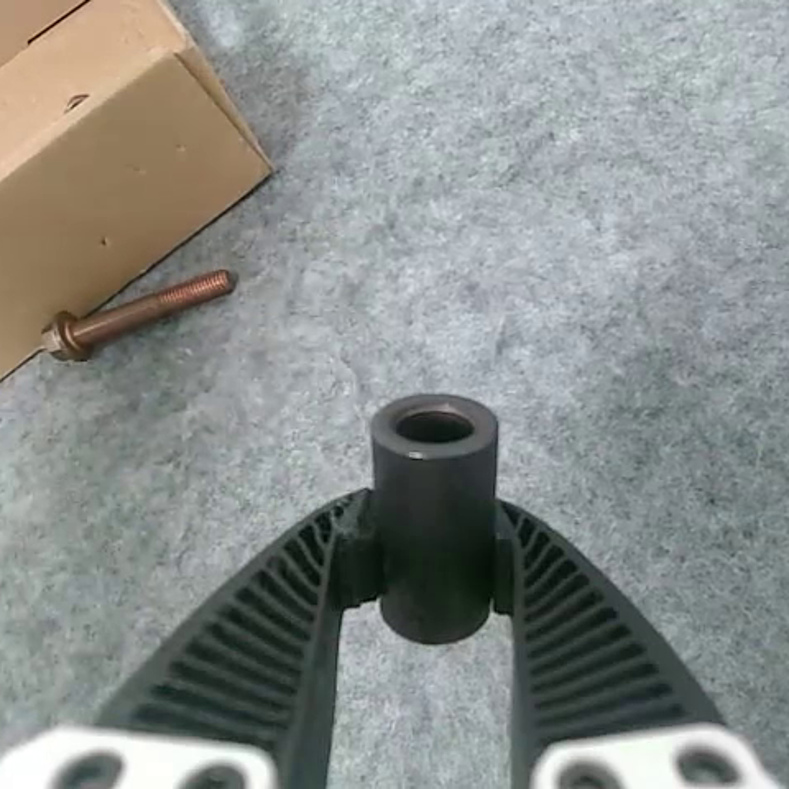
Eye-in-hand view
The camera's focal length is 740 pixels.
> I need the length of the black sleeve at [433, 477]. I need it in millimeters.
42 mm, roughly.
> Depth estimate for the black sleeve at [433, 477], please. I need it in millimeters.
I'd estimate 111 mm.
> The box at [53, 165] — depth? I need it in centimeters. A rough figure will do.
It's about 25 cm away.
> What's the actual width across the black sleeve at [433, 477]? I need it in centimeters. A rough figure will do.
It measures about 2 cm.
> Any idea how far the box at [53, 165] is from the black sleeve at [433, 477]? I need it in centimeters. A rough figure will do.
That's roughly 21 cm.
